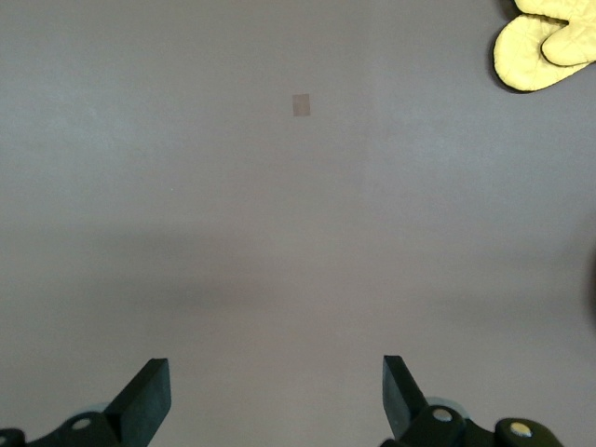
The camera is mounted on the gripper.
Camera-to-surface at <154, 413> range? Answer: Around 13.5 centimeters.
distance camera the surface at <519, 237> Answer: Around 52.6 centimeters.
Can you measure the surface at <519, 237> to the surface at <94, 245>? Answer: Around 62.8 centimeters.
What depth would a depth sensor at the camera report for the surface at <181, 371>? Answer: Around 56.1 centimeters.
